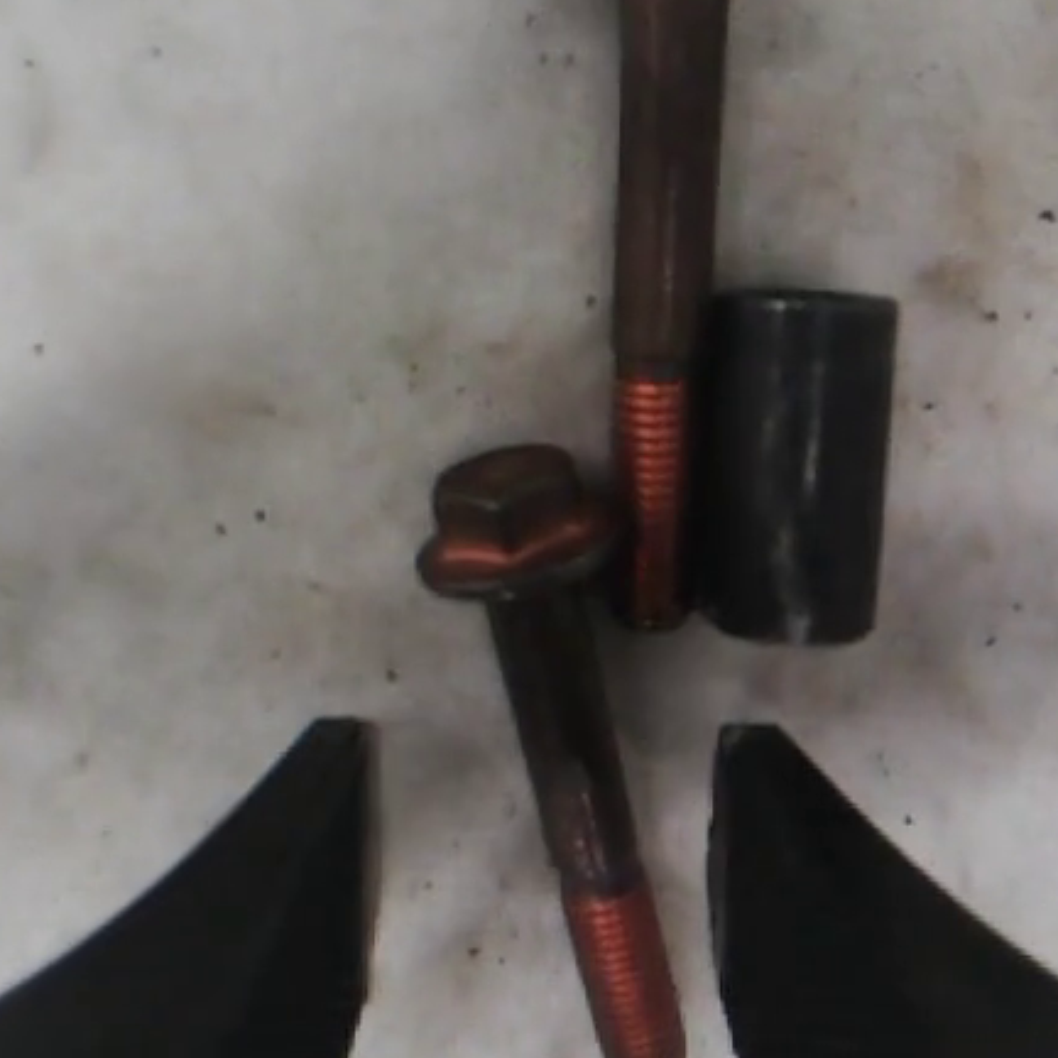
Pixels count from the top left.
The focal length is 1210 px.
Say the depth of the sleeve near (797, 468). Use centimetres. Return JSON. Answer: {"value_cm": 11.5}
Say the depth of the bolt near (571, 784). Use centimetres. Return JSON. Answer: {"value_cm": 12.5}
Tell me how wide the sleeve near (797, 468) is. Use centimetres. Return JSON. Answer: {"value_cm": 1.8}
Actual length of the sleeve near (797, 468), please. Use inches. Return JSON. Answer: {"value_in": 1.3}
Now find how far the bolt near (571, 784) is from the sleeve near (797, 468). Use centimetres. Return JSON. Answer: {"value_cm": 4.0}
